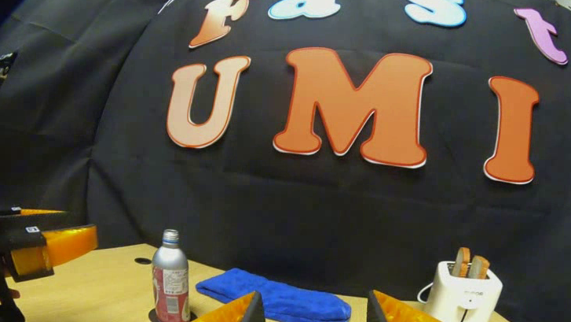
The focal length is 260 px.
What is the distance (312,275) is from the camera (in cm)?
58.4

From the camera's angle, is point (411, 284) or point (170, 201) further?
point (170, 201)

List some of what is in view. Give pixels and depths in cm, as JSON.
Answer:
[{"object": "toaster", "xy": [463, 293], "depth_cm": 27.1}, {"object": "blue towel", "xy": [281, 301], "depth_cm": 45.7}]

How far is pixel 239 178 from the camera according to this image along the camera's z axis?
2.165 feet

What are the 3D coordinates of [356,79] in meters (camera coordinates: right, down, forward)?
(0.167, -0.229, 0.574)

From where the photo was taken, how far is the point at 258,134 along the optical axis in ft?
2.134

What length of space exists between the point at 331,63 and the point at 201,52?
0.463 metres

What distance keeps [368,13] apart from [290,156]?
0.530m

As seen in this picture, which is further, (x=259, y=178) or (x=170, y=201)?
(x=170, y=201)

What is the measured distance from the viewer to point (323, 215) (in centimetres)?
58.5

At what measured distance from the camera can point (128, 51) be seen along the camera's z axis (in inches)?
33.43

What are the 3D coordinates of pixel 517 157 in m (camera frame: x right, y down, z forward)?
(0.550, -0.029, 0.417)

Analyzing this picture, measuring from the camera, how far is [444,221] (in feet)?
1.607

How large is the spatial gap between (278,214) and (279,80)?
1.298ft

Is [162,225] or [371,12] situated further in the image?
[162,225]

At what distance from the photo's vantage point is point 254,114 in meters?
0.659

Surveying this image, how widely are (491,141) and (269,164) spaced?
559mm

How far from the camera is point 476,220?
1.503ft
